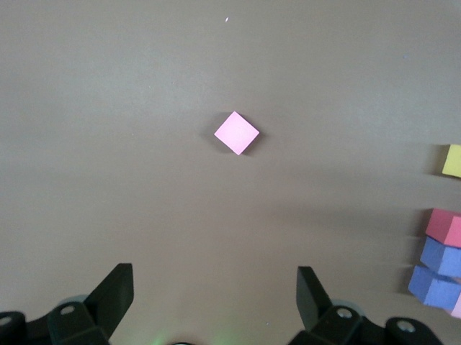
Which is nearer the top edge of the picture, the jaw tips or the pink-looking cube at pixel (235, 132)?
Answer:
The pink-looking cube at pixel (235, 132) is nearer the top of the picture than the jaw tips.
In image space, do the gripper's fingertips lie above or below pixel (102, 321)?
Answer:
The gripper's fingertips appear above pixel (102, 321) in the image.
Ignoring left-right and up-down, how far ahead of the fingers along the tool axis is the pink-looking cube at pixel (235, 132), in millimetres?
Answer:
Something like 380 millimetres.
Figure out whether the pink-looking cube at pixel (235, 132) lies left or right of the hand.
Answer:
Right, judging by the image.
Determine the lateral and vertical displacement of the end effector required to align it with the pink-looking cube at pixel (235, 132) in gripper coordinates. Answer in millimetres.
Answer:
You'd move 16 millimetres right and 111 millimetres up.
